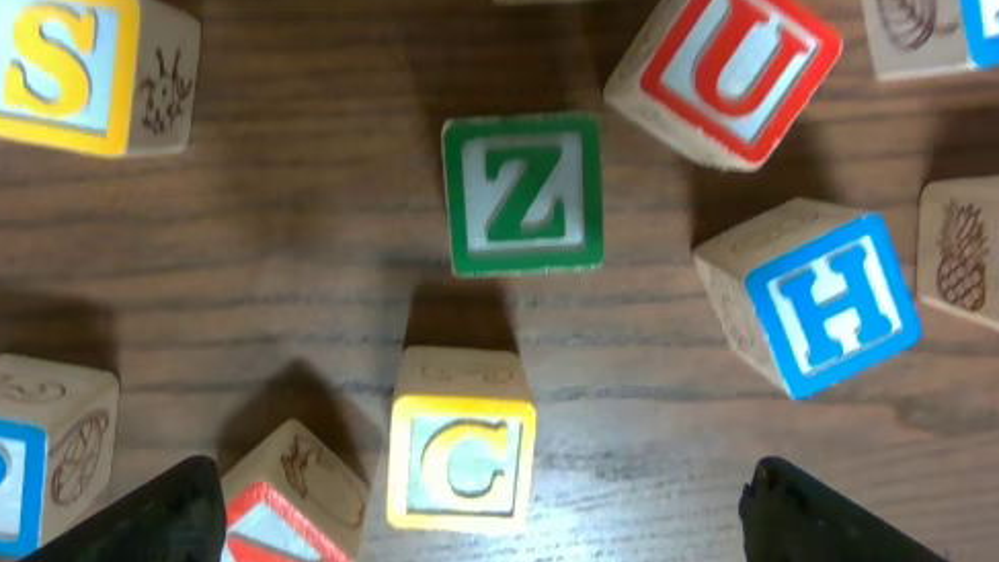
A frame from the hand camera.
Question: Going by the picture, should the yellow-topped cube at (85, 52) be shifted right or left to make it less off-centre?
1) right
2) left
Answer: 1

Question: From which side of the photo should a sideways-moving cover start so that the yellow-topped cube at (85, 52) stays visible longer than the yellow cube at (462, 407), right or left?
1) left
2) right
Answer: 2

